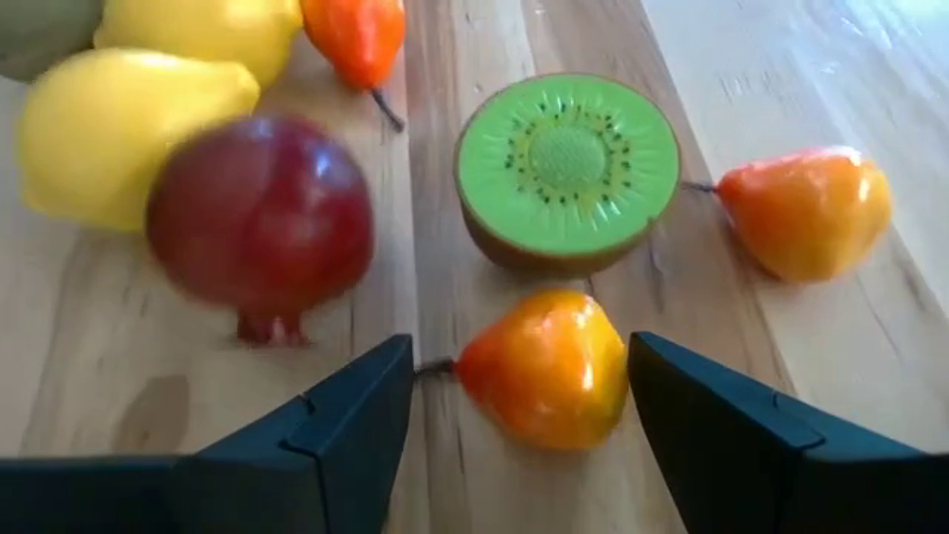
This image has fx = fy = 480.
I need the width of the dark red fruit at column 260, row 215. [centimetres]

4.5 centimetres

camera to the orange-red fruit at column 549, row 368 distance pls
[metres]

0.090 metres

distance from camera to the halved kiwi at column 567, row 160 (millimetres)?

105 millimetres

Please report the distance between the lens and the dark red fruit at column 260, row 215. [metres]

0.090 metres

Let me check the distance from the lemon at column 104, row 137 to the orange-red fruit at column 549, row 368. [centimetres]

10.6 centimetres

